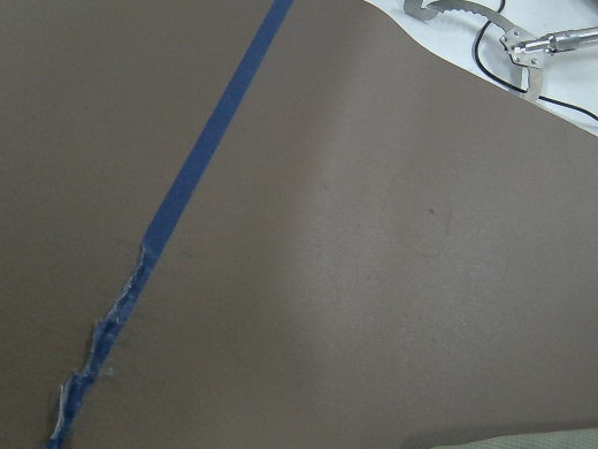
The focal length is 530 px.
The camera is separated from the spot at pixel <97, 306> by 21 cm.
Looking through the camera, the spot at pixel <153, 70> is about 27 cm away.
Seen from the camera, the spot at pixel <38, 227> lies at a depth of 22 cm.
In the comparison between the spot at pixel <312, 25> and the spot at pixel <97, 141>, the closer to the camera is the spot at pixel <97, 141>.
